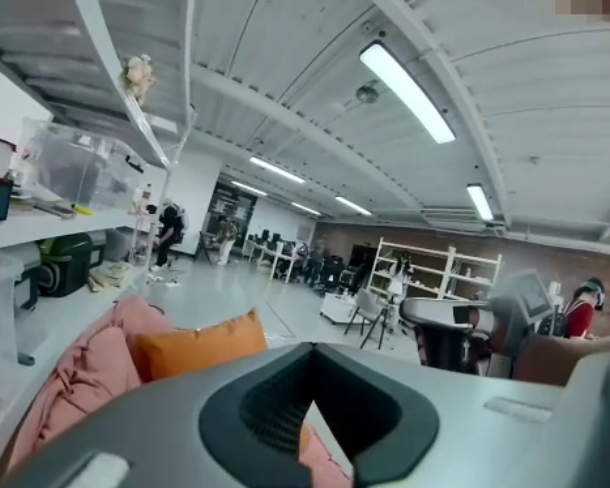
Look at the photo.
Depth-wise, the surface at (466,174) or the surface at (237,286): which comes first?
surface at (466,174)
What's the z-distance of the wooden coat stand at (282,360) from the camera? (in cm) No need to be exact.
wooden coat stand not visible
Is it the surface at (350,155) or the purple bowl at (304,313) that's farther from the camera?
not in the image
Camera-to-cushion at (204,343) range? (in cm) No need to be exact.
42
